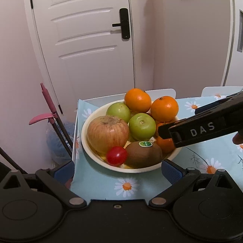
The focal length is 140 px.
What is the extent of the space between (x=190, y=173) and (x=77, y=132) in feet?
0.73

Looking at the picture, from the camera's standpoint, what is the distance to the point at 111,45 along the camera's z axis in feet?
3.35

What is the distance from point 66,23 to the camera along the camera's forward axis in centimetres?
83.0

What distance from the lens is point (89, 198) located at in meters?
0.19

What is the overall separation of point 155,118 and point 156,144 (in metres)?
0.06

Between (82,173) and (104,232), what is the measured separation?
19.1 cm

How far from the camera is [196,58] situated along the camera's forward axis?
1.956ft

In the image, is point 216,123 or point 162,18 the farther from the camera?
point 162,18

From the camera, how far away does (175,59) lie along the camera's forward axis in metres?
0.81

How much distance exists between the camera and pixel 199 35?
50.4 cm

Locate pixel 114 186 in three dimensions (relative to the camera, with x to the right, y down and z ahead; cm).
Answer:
(-1.2, 10.5, 21.1)

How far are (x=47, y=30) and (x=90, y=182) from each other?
1162 millimetres

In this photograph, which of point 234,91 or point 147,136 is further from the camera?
point 234,91

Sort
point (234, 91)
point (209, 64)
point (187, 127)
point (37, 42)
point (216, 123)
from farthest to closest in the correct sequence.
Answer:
1. point (37, 42)
2. point (209, 64)
3. point (234, 91)
4. point (187, 127)
5. point (216, 123)

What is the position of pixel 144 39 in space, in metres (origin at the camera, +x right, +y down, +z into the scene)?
(0.191, -0.699, 1.021)

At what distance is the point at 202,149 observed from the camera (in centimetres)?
25.2

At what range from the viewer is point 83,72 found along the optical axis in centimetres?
112.9
